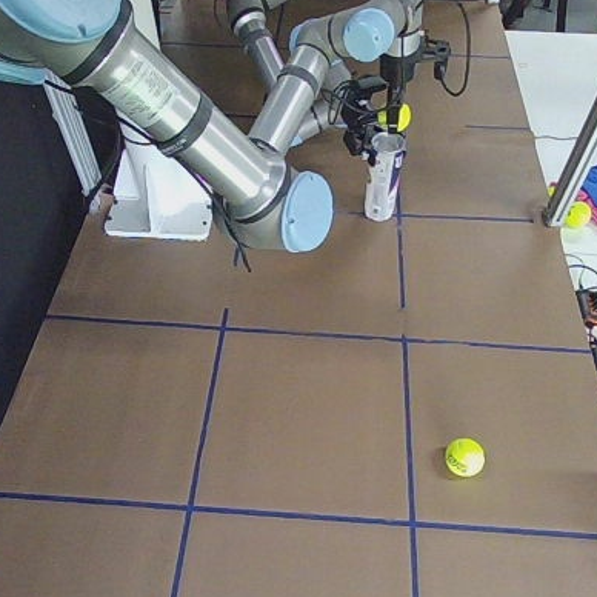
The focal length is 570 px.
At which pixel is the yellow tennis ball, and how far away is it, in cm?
(465, 456), 101.4 cm
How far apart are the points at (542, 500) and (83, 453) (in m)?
0.860
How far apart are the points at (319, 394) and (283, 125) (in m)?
0.516
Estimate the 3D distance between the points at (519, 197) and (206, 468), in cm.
107.9
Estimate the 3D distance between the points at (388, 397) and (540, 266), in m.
0.538
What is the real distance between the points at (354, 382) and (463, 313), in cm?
31.6
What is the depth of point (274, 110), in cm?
99.7
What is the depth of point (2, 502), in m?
1.030
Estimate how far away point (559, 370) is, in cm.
119.5
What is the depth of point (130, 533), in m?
1.000
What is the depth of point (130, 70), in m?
0.632
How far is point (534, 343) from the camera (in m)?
1.234
